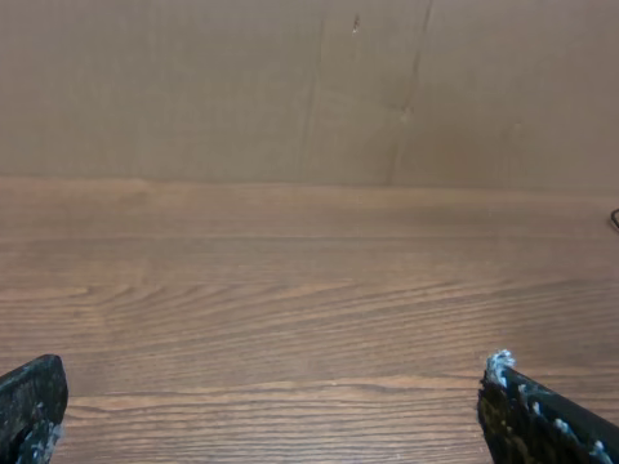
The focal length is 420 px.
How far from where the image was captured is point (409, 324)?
387mm

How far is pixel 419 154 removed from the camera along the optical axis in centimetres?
66.4

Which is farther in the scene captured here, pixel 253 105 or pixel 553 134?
pixel 553 134

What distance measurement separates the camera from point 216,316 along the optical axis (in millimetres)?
357

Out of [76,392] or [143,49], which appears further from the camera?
[143,49]

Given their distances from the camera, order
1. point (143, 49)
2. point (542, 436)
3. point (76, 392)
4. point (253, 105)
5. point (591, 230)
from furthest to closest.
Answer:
point (591, 230), point (253, 105), point (143, 49), point (76, 392), point (542, 436)

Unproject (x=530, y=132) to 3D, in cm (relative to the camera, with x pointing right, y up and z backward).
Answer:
(35.1, 16.0, -69.0)

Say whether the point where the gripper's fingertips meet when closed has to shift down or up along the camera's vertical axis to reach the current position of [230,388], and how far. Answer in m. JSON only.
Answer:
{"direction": "down", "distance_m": 0.077}

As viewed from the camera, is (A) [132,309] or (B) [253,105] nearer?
(A) [132,309]

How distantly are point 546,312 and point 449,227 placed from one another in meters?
0.172

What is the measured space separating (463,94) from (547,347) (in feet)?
1.294

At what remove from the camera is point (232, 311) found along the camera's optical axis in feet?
1.199

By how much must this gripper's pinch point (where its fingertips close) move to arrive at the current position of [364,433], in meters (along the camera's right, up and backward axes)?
(0.044, -0.100, -0.186)

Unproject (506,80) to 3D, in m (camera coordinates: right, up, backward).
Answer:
(0.290, 0.225, -0.639)

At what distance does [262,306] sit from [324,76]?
34.8cm

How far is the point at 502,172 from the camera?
71.5cm

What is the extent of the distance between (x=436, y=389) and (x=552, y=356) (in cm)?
12.7

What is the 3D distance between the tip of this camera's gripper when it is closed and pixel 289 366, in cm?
23.6

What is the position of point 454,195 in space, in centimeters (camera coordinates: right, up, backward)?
(22.8, 5.8, -67.8)

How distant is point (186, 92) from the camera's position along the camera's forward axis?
0.543 metres

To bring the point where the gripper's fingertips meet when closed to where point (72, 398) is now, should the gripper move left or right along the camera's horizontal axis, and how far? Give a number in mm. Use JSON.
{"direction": "left", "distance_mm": 150}

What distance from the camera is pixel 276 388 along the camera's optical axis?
0.301m

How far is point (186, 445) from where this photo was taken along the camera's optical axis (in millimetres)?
253

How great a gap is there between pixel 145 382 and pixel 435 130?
54.3 cm

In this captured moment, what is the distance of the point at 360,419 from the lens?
289 millimetres

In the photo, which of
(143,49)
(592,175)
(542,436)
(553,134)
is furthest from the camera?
(592,175)

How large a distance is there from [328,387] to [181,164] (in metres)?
0.399
